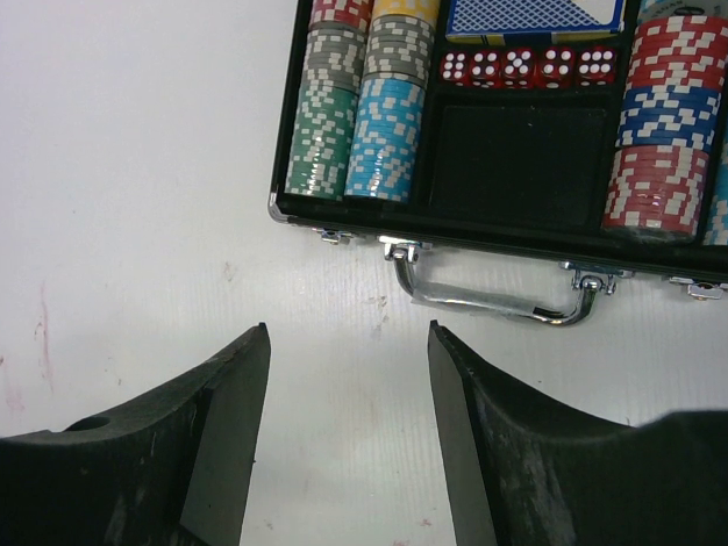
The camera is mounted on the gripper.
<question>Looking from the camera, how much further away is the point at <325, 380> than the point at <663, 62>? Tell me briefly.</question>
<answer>Around 4.7 inches, I think.</answer>
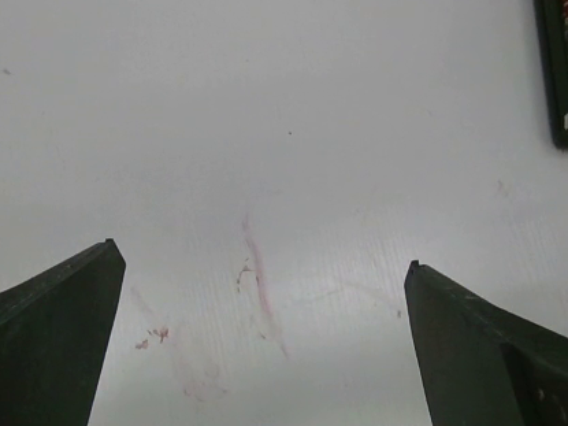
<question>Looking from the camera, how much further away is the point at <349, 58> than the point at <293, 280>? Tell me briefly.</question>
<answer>Around 2.7 inches, I think.</answer>
